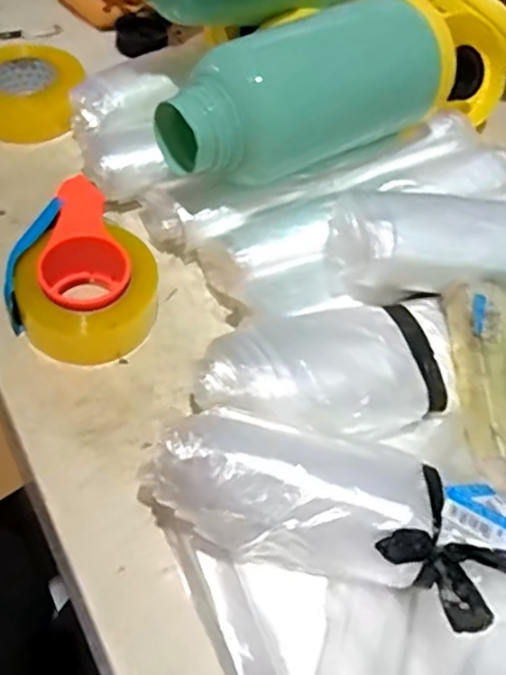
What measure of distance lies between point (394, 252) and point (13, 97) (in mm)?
457

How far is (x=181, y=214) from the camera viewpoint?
0.62 metres

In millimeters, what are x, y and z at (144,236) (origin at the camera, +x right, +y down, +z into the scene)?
(-110, -104, 682)

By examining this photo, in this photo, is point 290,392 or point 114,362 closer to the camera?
point 290,392

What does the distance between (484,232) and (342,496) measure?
272mm

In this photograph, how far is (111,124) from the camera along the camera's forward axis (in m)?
0.69

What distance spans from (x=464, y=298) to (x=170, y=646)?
0.33m

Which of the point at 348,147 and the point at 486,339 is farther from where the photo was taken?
the point at 348,147

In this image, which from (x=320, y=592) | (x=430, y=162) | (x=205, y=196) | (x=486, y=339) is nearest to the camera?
(x=320, y=592)

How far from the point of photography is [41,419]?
1.749ft

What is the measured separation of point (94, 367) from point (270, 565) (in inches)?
8.17

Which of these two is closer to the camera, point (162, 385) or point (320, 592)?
point (320, 592)

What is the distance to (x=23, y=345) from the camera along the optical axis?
569 millimetres

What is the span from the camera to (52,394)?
547 millimetres

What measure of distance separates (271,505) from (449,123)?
473mm

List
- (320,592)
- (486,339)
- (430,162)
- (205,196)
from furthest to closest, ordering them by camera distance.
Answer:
(430,162) → (205,196) → (486,339) → (320,592)

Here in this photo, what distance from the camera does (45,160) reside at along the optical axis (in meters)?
0.71

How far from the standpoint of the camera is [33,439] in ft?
1.72

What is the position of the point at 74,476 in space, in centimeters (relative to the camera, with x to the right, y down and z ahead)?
(-13.4, 10.2, 50.9)

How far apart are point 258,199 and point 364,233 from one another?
14.1 cm

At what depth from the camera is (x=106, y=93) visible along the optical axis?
0.70 meters

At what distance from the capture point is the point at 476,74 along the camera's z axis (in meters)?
0.78

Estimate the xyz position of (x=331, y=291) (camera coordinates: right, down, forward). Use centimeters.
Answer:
(6.1, -4.1, 58.6)
